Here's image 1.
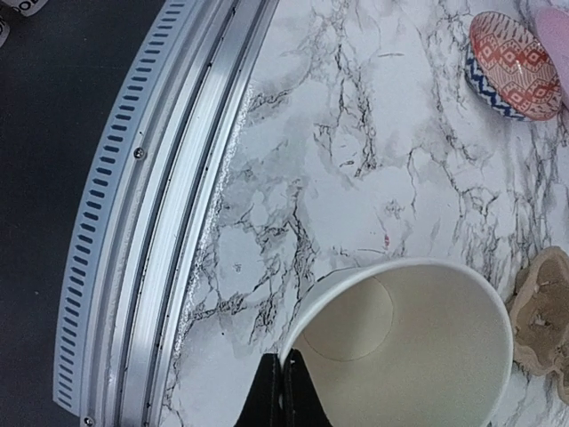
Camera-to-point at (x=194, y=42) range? 26 cm.
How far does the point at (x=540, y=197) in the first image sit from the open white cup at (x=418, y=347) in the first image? 24 cm.
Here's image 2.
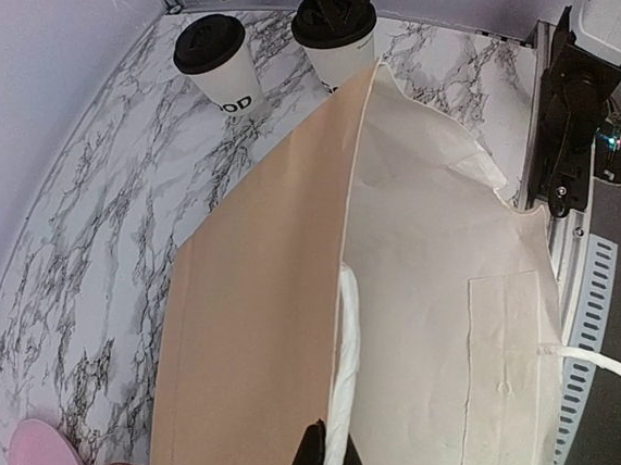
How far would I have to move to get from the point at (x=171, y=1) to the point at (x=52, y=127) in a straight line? 37 cm.
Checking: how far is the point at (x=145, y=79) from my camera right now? 56 cm.
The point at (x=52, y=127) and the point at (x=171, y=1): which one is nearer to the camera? The point at (x=52, y=127).
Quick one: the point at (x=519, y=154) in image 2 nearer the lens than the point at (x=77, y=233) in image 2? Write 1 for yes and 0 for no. 1
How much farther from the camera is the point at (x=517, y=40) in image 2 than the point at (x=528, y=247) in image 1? 21 cm.
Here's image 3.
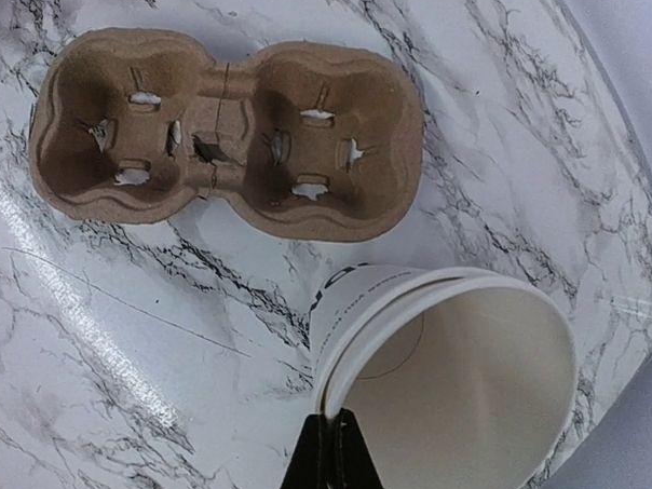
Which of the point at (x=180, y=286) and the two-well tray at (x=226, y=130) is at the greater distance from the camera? The point at (x=180, y=286).
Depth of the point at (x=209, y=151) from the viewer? 18 cm.
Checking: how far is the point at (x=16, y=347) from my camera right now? 19 cm.
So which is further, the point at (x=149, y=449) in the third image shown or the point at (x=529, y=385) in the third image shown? The point at (x=149, y=449) in the third image shown.
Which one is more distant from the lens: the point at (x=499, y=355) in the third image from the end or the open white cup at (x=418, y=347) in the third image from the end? The open white cup at (x=418, y=347) in the third image from the end.
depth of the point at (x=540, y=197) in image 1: 24 cm.
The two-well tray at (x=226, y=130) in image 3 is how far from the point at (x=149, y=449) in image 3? 22 cm.
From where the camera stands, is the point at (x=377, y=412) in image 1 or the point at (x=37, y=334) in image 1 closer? The point at (x=377, y=412) in image 1.
